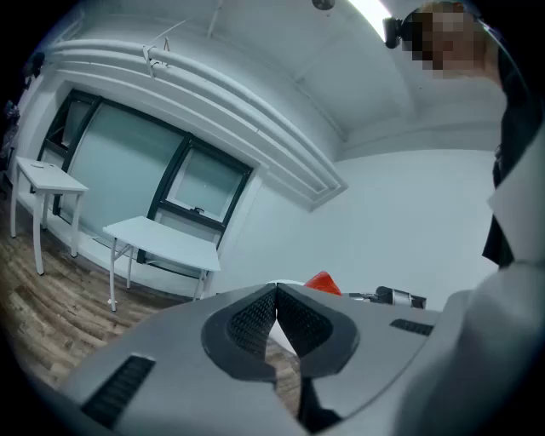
In this picture, how far from the camera is the spot at x=225, y=289?
Answer:
approximately 144.2cm
How much further from the lens than the point @ x=324, y=282 is the spot at x=215, y=253?
Answer:
approximately 89.0cm
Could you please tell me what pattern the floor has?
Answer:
Wood-grain planks
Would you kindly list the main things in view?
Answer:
Gripper, white tables, windows, pipes, ceiling light, red-orange object, person
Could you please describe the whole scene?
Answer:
This is a tilted, wide-angle view of a white-walled room, with a grey and black gripper in the foreground. White tables stand near dark-framed windows, and pipes run along the wall above them. A person with a blurred face is at the upper right, and a red-orange object is visible just beyond the gripper.
How far does the table @ x=162, y=240 lie from the point of view of this shot?
Answer:
approximately 73.5cm
